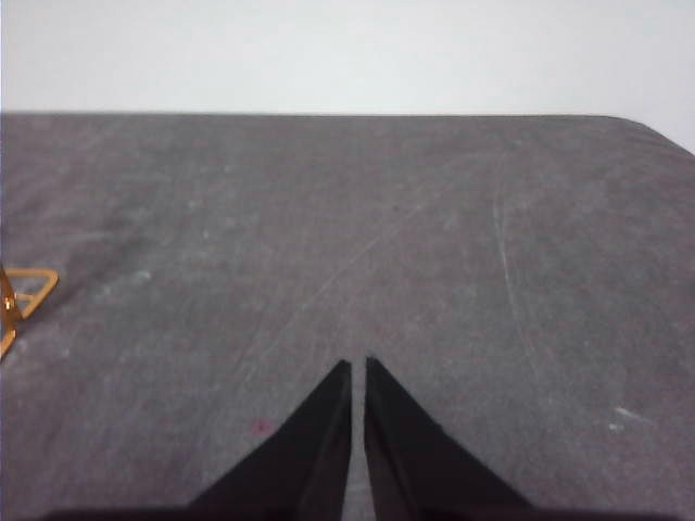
what's the real distance the surface at (x=589, y=364) to the surface at (x=14, y=389)
[cm]
Answer:
The distance is about 32 centimeters.
Which object has the greater depth, the surface at (x=589, y=364) or the surface at (x=364, y=217)?
Answer:
The surface at (x=364, y=217) is the more distant one.
From where this photo was taken, how far away is the surface at (x=14, y=389)? [cm]
Answer:
About 26 centimeters from the camera.
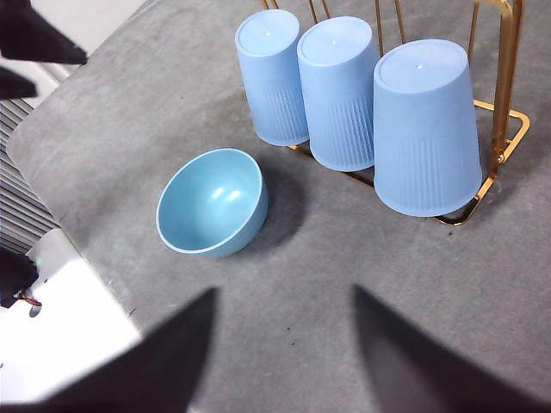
what's the real distance the surface at (x=113, y=181) to the surface at (x=71, y=398)
[cm]
Answer:
The distance is about 53 centimeters.
Which object has the greater depth, the surface at (x=469, y=398) or the surface at (x=331, y=129)?
Answer:
The surface at (x=331, y=129) is the more distant one.
From where this photo was taken, how far away is the surface at (x=330, y=398)? [cm]
Answer:
About 30 centimeters from the camera.
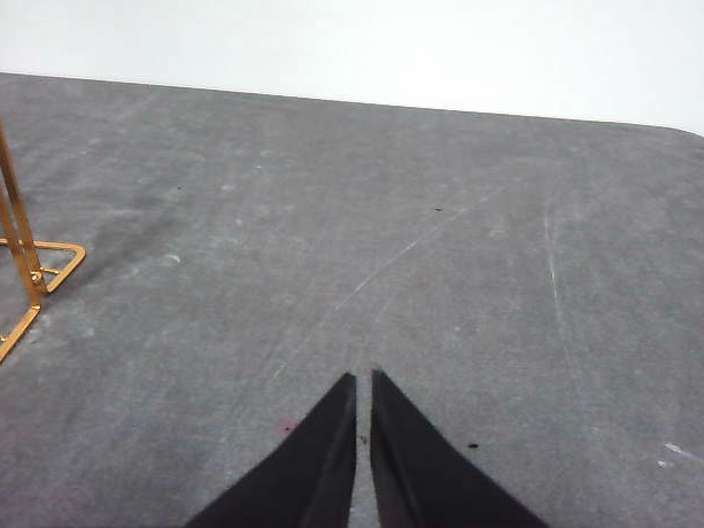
what's the real distance the surface at (x=326, y=482) to the surface at (x=631, y=46)
[cm]
Answer:
The distance is about 70 centimeters.
Which object has the greater depth, the surface at (x=302, y=160) or the surface at (x=326, y=482)?
Answer:
The surface at (x=302, y=160) is the more distant one.
From where this photo was taken, how far away is the surface at (x=631, y=46)? [cm]
Answer:
About 61 centimeters from the camera.
